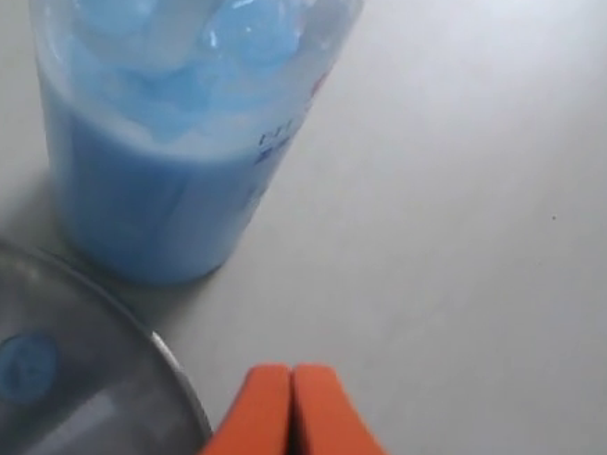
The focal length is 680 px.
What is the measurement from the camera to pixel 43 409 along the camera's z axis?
267 millimetres

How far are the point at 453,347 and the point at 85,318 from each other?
0.169 m

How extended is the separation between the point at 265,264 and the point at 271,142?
0.128m

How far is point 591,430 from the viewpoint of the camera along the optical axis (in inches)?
13.02

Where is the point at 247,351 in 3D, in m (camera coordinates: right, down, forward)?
(-0.024, 0.055, 0.299)

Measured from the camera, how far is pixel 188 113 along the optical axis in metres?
0.174

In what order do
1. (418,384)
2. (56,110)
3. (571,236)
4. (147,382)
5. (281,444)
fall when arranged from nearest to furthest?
(281,444)
(56,110)
(147,382)
(418,384)
(571,236)

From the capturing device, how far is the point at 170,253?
259 mm

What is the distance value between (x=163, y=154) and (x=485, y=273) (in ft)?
0.694

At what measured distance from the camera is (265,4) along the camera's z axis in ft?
0.519

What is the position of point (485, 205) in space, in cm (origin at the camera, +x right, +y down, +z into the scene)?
(9.6, -1.1, 36.4)

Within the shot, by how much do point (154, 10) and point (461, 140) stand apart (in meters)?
0.252

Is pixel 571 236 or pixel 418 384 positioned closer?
pixel 418 384

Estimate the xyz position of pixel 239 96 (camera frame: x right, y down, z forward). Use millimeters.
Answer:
(-16, -33, 172)

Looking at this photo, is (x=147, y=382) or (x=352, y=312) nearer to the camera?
(x=147, y=382)

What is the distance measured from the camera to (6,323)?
27.5 cm

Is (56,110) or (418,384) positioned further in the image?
(418,384)

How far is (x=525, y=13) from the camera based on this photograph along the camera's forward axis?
0.427 meters

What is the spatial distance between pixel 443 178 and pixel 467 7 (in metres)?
0.120

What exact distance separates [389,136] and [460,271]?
0.080 metres

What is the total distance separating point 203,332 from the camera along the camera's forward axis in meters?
0.297

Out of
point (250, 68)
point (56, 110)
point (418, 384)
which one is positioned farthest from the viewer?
point (418, 384)

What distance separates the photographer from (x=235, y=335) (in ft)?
0.985
